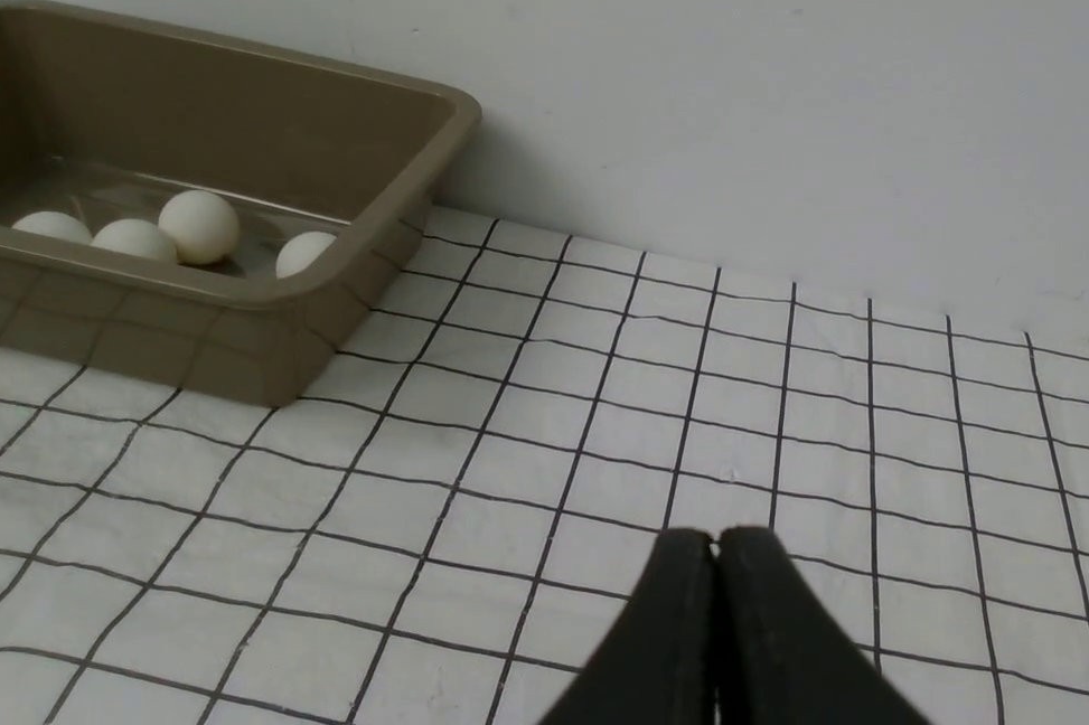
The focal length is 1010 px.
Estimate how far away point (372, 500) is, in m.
0.45
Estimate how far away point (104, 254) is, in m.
0.42
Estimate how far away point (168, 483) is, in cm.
44.0
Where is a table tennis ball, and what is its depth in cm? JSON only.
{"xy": [199, 225], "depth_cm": 54.5}
